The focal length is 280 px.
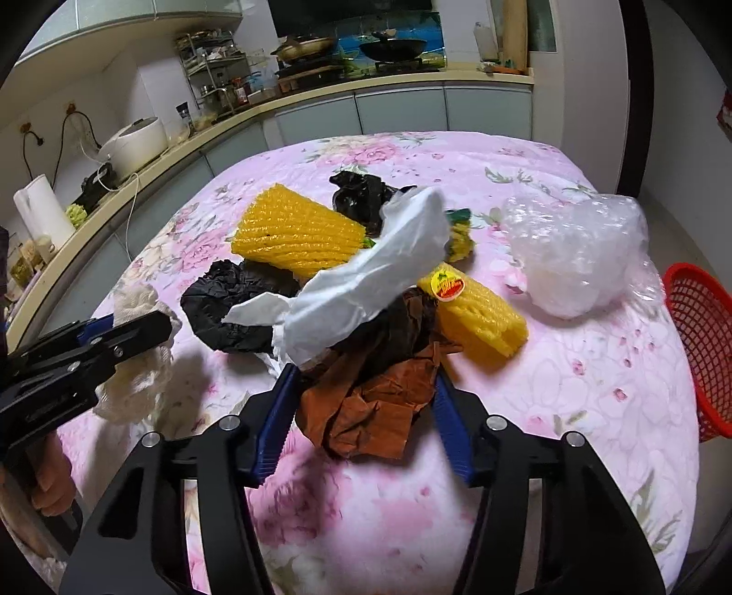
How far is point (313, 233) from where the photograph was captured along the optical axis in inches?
6.63

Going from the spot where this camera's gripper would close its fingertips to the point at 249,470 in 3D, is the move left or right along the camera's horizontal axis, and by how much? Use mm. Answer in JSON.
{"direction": "left", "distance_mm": 32}

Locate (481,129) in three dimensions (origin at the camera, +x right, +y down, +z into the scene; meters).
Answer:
(0.497, -0.719, 0.950)

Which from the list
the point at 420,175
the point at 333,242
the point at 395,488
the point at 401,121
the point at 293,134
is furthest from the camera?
the point at 293,134

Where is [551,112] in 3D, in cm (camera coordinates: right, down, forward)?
(68.5, -68.1, 67.6)

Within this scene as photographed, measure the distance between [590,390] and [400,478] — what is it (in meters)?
0.110

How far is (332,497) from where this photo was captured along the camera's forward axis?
0.355ft

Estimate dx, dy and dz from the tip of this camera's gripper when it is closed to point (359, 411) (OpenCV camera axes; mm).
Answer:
(-3, 7, -26)

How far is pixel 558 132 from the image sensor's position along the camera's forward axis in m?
0.681

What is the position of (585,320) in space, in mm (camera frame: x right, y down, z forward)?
(142, 13, 139)

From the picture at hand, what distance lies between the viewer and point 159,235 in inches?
14.44

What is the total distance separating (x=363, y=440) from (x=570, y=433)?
8.0 centimetres

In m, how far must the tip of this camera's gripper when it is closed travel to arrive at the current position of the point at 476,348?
0.064

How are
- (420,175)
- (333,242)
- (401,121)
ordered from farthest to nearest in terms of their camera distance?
(401,121) > (420,175) > (333,242)

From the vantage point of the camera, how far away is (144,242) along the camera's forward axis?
0.550 m

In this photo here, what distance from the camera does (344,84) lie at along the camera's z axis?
0.899m

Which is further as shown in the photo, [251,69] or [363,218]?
[251,69]

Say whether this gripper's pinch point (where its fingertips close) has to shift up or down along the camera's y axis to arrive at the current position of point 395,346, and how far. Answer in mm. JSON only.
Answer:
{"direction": "up", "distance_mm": 18}

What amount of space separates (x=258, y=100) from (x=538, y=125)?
1354mm

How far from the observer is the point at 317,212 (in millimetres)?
177

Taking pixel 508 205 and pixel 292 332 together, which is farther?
pixel 508 205

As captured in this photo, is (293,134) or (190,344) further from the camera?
(293,134)

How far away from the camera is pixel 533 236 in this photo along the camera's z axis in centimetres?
12.5

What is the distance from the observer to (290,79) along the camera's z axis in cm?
96.0

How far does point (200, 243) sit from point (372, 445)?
0.320 m

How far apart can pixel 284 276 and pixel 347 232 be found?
5.0cm
